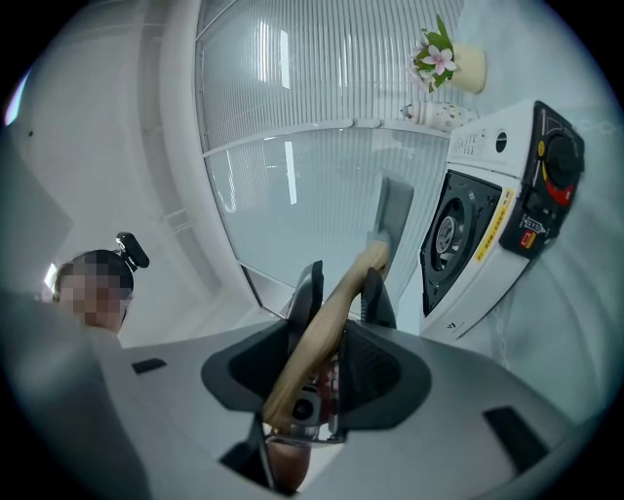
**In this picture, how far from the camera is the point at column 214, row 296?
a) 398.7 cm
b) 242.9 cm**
b

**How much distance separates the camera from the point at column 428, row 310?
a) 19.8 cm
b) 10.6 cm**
a

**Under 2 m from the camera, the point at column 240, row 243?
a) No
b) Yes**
b

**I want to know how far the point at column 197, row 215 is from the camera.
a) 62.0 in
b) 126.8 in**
a

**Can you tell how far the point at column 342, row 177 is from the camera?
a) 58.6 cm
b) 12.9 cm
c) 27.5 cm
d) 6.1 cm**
a

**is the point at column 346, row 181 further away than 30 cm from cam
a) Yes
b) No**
a

